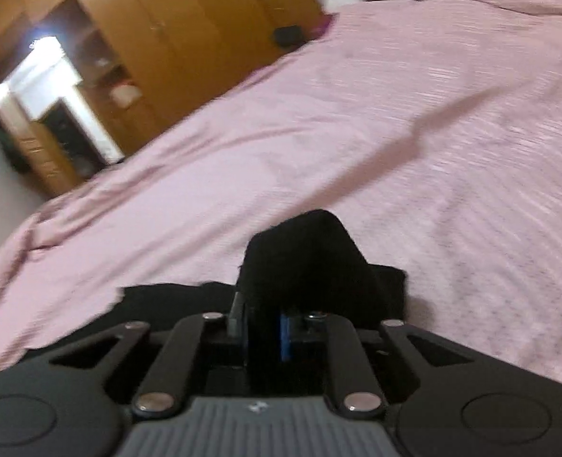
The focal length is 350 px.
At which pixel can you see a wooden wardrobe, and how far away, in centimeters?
[158, 15], 233.3 centimeters

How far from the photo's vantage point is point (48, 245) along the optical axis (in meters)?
1.046

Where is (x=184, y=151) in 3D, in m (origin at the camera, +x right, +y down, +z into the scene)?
(-0.285, -0.228, 1.003)

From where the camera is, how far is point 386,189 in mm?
362

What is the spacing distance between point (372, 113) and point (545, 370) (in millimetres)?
441

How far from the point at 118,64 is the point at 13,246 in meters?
2.252

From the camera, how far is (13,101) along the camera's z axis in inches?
99.11

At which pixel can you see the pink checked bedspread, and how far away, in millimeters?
(444, 111), 386 millimeters

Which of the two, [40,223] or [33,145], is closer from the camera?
[40,223]

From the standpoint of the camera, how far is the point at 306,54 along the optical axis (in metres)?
1.206

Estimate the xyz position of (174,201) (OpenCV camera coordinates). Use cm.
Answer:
(-21.1, -5.4, 68.1)

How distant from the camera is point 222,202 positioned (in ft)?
1.750

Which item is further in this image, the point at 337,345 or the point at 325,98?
the point at 325,98

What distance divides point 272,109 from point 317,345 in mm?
818

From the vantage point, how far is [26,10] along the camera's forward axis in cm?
199.1

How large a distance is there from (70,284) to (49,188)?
2.688 m

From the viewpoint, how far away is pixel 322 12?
2.583m

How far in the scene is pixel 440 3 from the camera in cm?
69.4
